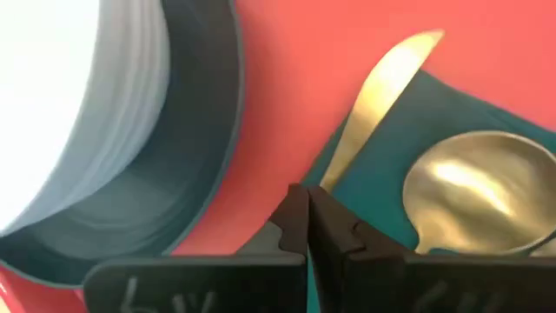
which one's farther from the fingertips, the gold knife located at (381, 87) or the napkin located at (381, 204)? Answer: gold knife
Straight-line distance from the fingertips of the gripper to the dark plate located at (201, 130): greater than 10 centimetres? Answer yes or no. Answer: no
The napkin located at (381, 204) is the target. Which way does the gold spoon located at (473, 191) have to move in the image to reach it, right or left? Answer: left
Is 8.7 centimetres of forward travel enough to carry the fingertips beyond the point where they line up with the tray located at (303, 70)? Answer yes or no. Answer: yes
